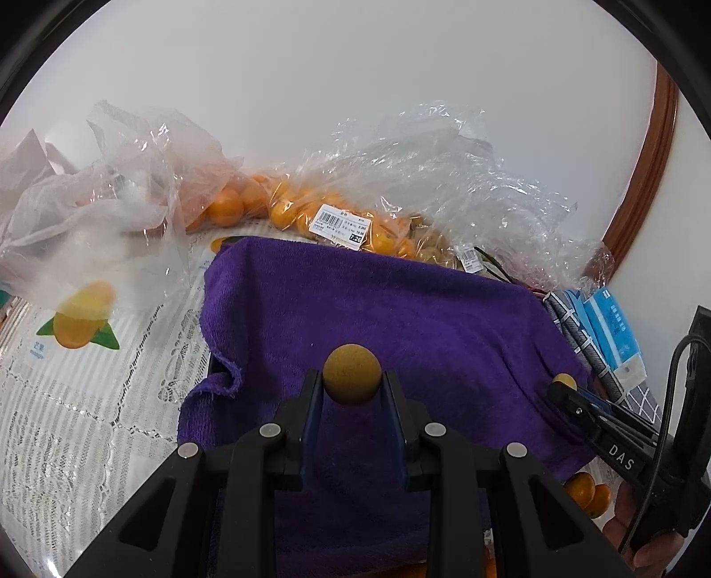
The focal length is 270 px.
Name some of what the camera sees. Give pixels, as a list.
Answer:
- clear plastic bags (427,178)

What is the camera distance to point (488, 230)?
13.25 inches

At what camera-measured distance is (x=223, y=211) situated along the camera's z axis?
24.5 centimetres

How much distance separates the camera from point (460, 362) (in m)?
0.209

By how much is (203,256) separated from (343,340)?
14.5 centimetres

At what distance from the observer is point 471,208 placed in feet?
1.074

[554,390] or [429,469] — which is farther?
[554,390]

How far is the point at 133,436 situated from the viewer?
0.329 ft

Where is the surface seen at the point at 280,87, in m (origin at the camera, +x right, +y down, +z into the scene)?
(-0.087, -0.273, 0.247)

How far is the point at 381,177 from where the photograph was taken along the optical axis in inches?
12.13

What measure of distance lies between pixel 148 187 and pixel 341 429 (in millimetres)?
193

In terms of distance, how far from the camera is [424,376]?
188mm

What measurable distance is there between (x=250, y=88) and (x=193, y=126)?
0.145m

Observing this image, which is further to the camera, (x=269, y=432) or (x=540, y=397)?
(x=540, y=397)

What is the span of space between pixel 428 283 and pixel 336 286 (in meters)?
0.090

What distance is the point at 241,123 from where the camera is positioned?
270 mm

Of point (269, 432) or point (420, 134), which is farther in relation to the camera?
point (420, 134)

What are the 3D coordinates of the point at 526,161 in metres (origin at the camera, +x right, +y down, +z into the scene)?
(0.286, -0.241, 0.330)
